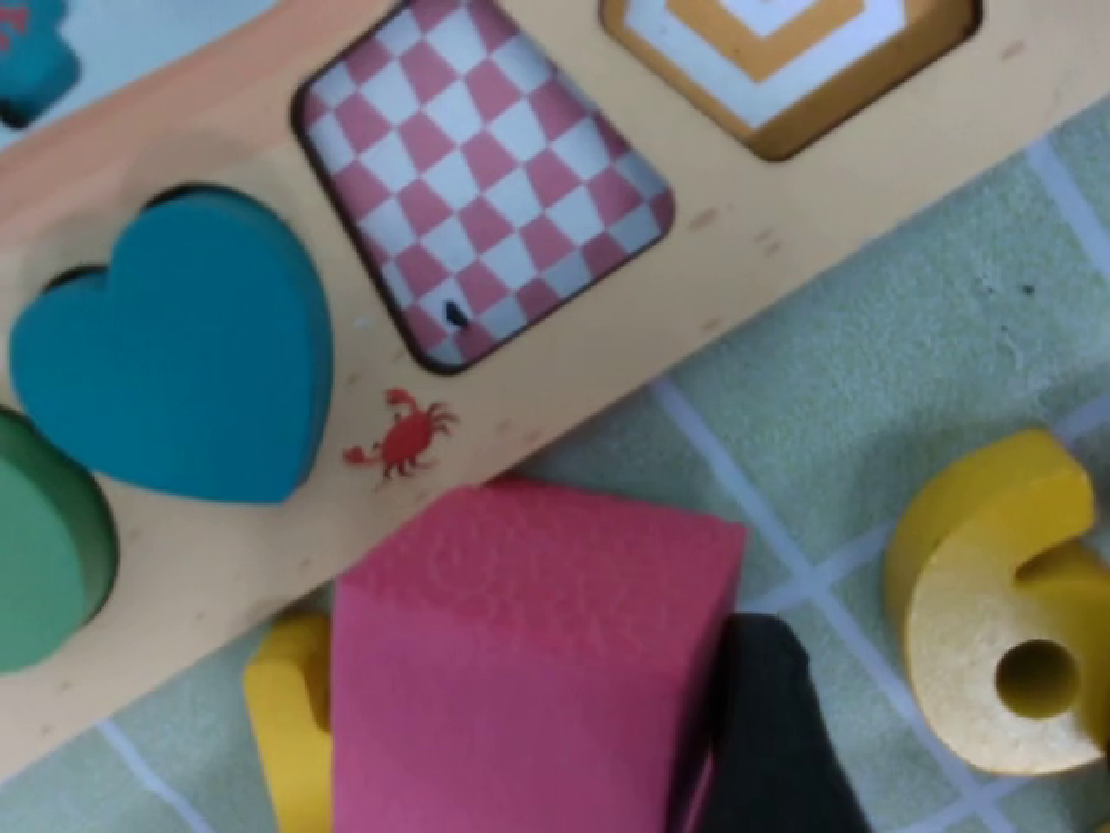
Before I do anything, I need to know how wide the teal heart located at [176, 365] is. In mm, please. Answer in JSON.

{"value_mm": 36}

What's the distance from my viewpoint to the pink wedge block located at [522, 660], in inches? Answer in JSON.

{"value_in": 4}

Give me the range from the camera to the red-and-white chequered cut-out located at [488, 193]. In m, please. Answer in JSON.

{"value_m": 0.12}

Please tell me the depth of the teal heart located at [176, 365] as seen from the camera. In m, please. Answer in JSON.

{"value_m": 0.12}

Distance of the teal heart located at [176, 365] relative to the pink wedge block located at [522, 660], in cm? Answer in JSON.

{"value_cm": 5}

